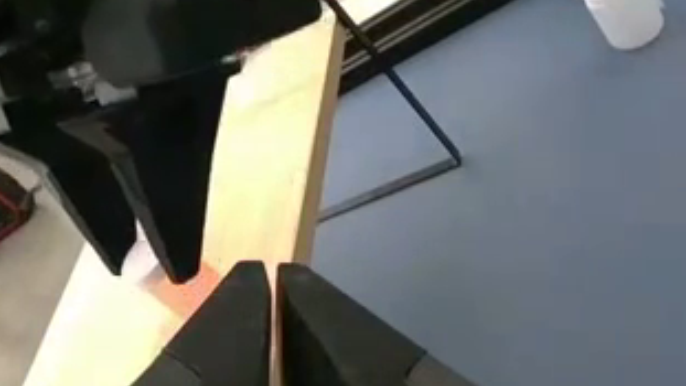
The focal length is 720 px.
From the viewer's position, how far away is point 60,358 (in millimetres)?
385

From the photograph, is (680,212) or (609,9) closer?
(680,212)

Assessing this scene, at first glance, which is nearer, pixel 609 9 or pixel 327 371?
pixel 327 371

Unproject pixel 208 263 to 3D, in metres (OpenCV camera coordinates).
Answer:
(-0.068, 0.035, 0.353)

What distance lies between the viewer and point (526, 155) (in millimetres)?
492

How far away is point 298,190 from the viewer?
1.135ft

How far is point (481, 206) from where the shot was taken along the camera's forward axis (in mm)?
485

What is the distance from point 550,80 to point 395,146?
0.399ft

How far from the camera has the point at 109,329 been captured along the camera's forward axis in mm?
372

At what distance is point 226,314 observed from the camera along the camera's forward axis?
83mm

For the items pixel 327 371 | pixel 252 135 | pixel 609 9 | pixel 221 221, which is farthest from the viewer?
pixel 609 9

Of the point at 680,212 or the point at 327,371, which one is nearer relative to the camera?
the point at 327,371

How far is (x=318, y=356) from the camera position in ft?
0.259

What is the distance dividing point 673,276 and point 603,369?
5.7 cm

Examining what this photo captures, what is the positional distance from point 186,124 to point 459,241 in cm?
27.7

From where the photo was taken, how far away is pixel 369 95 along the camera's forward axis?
2.125ft

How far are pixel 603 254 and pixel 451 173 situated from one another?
5.33 inches

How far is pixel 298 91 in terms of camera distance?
41.2 cm

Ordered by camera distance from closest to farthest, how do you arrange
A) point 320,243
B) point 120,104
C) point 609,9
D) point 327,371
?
1. point 327,371
2. point 120,104
3. point 609,9
4. point 320,243

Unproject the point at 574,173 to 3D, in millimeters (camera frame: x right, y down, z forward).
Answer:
(134, -12, 458)

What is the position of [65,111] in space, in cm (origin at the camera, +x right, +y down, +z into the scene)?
(-10.6, -3.1, 25.9)

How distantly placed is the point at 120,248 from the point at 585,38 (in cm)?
38.0

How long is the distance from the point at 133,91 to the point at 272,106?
0.665 feet
